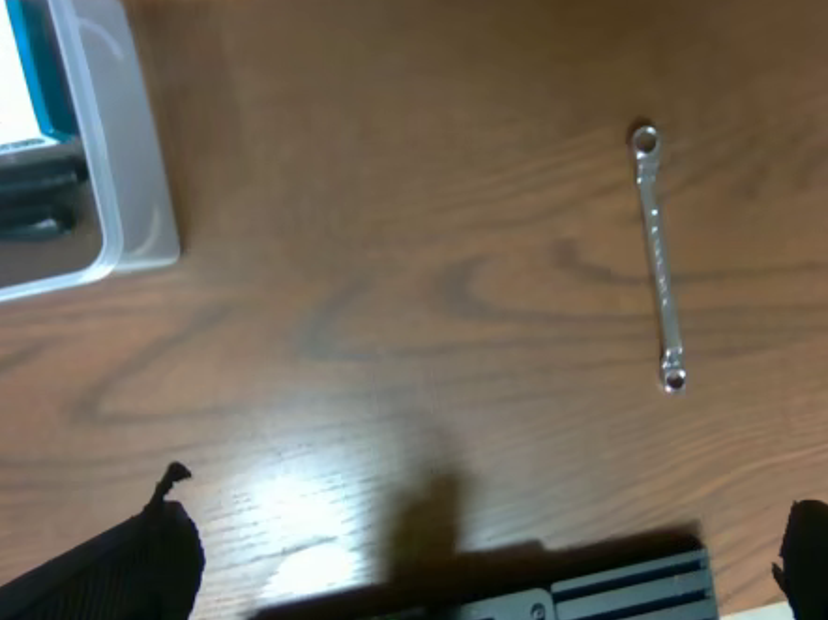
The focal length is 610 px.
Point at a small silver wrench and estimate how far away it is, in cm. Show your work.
Location: (658, 257)
Endpoints: (644, 126), (673, 392)
Size in pixels = √((673 - 644)² + (392 - 126)²) = 268 px
True size ≈ 16.9 cm
Depth = focal length · true size / size in pixels = 610 · 16.9 / 268 = 38.5 cm
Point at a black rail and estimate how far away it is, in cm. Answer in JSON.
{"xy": [621, 594], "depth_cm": 37.8}
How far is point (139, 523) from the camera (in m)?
0.081
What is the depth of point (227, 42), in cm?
36.2
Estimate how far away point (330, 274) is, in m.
0.375
